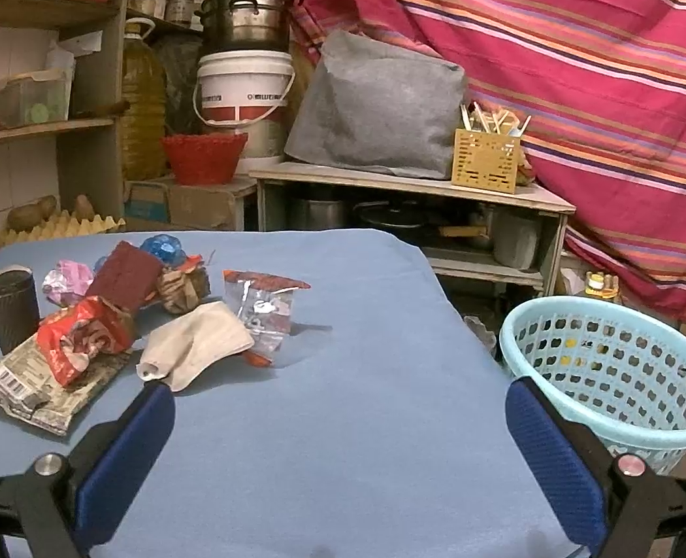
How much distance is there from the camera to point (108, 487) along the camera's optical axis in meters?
0.066

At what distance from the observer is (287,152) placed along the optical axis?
1.161 m

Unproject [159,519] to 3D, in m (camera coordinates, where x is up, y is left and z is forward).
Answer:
(-0.135, 0.101, 0.178)

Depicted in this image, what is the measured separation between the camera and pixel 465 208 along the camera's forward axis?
1094mm

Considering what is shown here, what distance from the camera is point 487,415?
0.898ft

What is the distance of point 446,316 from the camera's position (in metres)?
0.418

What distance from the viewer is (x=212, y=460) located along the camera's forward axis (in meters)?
0.226

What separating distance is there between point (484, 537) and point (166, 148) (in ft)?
3.381

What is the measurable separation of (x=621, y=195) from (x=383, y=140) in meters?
0.827

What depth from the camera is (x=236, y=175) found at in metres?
1.061

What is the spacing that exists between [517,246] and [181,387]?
0.886m

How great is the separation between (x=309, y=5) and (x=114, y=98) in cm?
74.9

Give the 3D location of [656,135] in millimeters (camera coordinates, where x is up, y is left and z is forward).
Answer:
(462, -1046, 970)

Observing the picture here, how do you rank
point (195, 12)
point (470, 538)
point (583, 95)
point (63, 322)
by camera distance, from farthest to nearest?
point (195, 12) > point (583, 95) > point (63, 322) > point (470, 538)

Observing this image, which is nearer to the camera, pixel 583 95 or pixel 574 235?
pixel 583 95

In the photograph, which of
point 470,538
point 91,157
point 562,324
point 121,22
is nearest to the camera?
point 470,538

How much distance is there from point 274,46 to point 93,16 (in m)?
0.549

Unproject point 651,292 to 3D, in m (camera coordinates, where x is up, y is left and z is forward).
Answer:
(-0.065, -1.151, 1.176)

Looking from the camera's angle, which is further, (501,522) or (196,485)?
(196,485)

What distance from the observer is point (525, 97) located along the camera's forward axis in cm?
104.4

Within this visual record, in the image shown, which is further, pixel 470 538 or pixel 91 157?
pixel 91 157

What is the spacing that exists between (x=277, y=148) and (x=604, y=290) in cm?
109.0

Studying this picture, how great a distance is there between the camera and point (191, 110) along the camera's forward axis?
1.160 meters
